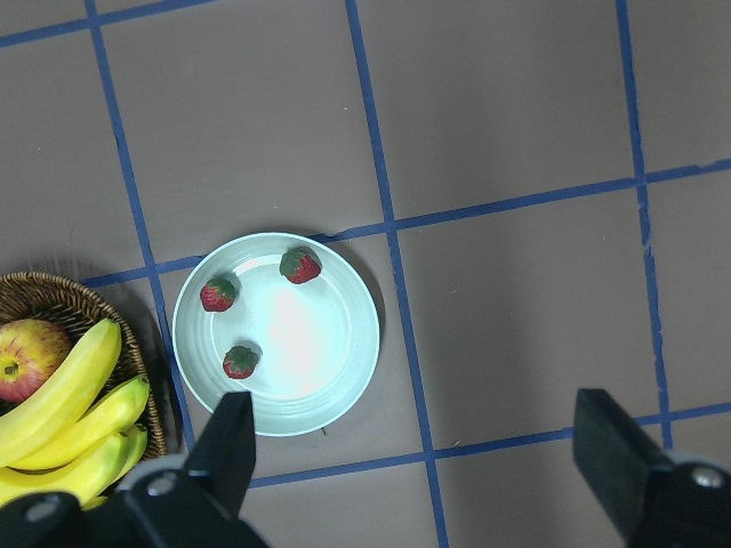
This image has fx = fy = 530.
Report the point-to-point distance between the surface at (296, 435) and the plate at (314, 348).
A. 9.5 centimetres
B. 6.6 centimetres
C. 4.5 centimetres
A. 9.5 centimetres
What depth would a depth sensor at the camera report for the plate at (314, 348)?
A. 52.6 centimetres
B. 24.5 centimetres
A. 52.6 centimetres
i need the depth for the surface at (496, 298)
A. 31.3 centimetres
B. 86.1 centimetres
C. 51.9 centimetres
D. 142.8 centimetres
C. 51.9 centimetres
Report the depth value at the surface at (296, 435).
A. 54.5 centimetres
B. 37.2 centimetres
A. 54.5 centimetres
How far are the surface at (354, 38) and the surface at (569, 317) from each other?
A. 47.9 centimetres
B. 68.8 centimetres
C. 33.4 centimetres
C. 33.4 centimetres
